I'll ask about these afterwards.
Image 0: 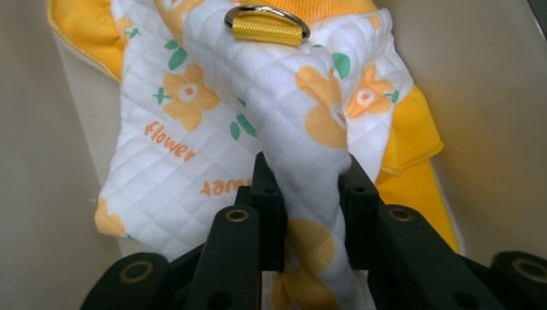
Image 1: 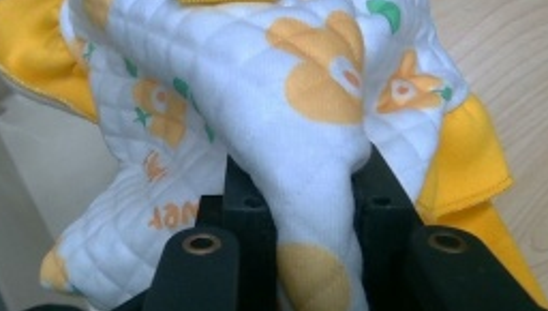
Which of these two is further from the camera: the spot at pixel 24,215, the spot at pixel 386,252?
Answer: The spot at pixel 24,215.
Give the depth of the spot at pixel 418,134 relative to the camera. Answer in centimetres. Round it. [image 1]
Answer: 12 centimetres.
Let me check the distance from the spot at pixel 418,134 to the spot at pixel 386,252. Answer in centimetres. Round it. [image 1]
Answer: 5 centimetres.
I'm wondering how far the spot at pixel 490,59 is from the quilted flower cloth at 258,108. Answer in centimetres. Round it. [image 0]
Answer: 10 centimetres.
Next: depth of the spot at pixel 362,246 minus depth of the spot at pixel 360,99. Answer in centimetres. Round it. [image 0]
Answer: -5 centimetres.
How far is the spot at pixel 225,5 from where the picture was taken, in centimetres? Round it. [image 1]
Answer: 9 centimetres.
